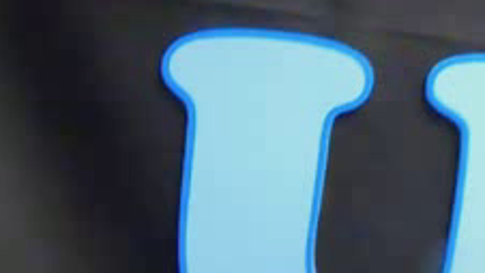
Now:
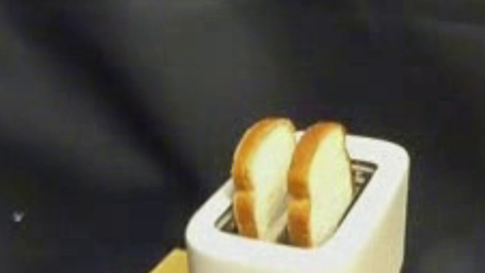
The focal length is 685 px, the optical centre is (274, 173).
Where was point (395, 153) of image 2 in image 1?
out of view
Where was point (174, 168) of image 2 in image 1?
out of view
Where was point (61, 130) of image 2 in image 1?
out of view
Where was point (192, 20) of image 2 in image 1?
out of view
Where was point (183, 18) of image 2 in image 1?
out of view
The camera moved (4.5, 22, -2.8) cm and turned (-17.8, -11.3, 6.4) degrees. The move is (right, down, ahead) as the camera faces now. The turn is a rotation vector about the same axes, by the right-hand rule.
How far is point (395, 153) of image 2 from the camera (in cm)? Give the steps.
In image 1: out of view, so can't triangulate
Estimated depth ≈ 57.6 cm
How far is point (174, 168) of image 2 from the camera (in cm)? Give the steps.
In image 1: out of view, so can't triangulate
Estimated depth ≈ 72.6 cm
